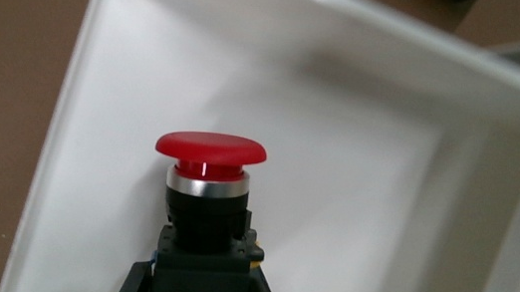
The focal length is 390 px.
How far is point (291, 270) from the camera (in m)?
0.20
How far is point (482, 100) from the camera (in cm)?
16.9
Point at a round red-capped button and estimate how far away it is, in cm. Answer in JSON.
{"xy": [212, 156], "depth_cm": 12.2}
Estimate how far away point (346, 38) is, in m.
0.15
